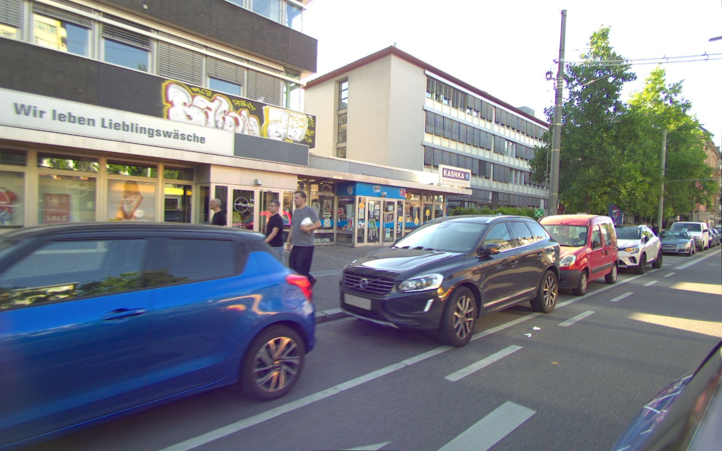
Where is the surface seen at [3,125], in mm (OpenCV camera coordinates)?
(-9031, -2364, 9546)

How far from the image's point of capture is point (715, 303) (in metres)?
7.24

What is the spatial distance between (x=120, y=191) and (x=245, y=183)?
3688 millimetres

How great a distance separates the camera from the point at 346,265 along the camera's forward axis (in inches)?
208

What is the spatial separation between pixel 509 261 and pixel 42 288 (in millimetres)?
5430

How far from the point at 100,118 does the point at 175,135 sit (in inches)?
73.6

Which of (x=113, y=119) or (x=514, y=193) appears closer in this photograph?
(x=113, y=119)

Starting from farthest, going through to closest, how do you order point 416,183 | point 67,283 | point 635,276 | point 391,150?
point 391,150, point 416,183, point 635,276, point 67,283

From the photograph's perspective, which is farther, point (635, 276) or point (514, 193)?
point (514, 193)

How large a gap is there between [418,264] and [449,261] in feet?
1.36

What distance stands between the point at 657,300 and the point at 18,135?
14241 mm

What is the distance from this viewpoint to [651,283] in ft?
31.7

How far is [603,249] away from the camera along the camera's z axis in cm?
887

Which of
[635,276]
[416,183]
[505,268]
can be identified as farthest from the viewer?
[416,183]

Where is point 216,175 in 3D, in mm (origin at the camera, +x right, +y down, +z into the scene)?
(-4452, -1411, 11927)

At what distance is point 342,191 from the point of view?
16686 millimetres

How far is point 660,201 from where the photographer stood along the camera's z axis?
1458 inches

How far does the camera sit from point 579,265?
7.95 m

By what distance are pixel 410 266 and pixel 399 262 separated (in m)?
0.14

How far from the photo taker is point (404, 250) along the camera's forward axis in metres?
5.28

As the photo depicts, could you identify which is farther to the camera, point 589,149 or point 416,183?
point 589,149

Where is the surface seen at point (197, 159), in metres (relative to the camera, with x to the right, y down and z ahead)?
(-4.80, -1.79, 11.30)

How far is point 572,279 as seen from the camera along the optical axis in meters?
7.89
